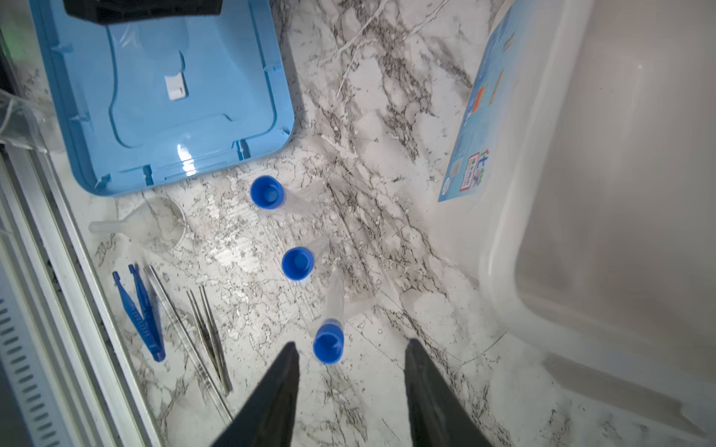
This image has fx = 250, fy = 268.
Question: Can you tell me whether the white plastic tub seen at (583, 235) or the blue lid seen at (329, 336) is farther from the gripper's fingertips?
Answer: white plastic tub

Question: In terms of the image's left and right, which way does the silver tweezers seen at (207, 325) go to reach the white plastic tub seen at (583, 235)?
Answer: right

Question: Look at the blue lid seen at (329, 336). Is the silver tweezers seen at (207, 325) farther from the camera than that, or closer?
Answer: farther

